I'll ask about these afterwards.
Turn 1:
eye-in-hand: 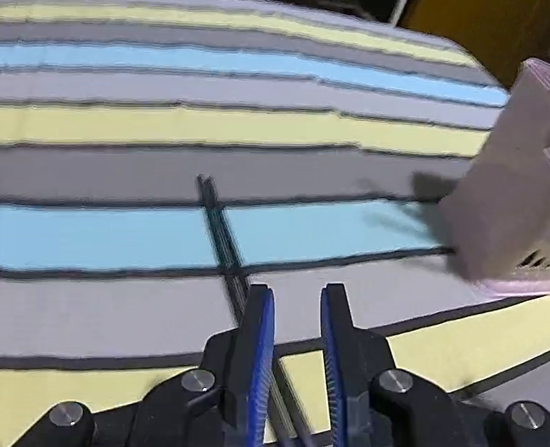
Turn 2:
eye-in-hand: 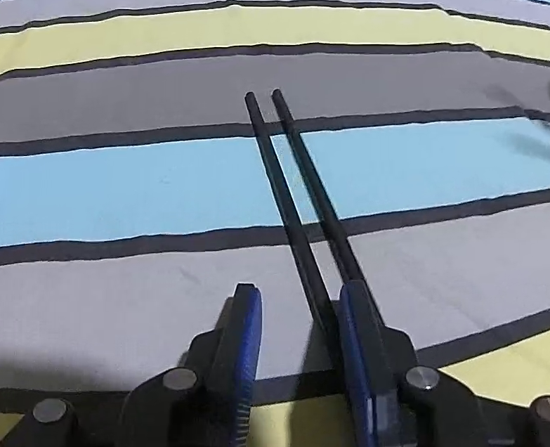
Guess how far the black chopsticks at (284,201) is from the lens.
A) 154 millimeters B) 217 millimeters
A)
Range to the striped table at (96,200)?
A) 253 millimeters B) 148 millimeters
B)
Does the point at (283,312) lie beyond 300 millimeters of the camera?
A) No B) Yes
A)
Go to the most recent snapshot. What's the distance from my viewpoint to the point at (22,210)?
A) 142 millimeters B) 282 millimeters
A)
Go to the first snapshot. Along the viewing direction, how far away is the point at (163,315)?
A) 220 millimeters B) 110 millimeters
A)
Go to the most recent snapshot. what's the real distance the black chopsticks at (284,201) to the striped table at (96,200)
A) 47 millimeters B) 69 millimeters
B)
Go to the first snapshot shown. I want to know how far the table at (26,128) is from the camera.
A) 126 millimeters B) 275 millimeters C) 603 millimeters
B)
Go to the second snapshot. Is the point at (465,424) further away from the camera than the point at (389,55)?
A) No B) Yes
A)
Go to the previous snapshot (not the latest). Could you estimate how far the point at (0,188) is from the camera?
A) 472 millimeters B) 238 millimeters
B)
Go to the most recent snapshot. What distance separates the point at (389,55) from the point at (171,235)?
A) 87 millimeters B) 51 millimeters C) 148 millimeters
C)
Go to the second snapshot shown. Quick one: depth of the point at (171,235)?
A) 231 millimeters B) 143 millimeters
B)
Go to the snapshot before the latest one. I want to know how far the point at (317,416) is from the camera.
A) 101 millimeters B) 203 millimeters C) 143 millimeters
B)
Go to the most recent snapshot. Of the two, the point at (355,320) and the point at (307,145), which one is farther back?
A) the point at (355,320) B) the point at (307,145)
B)
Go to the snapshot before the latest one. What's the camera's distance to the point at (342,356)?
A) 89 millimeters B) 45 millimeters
A)
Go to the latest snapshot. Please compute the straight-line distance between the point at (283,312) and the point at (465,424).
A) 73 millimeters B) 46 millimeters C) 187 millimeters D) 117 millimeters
A)
